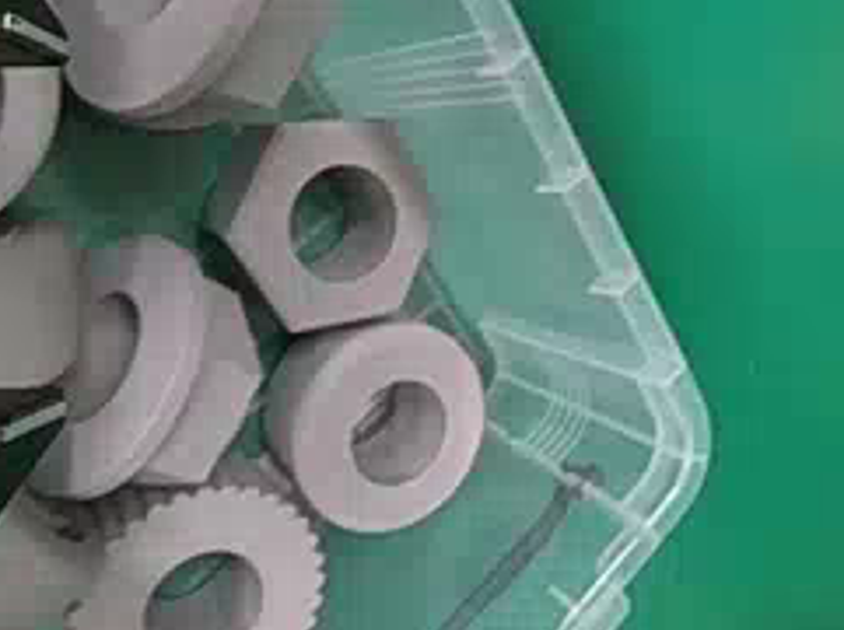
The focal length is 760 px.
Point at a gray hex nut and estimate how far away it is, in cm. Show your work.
Pixel: (344, 285)
Edges: (211, 227), (429, 227)
Span in the image = 429 - 211 = 218 px
Physical span: about 9.4 cm
Depth = focal length * physical span / span in the image = 760 * 9.4 / 218 = 32.8 cm
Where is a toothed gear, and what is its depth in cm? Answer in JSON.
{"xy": [232, 523], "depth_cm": 30.8}
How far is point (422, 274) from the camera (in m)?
0.400
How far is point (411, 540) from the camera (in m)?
0.366
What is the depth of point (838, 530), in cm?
60.8
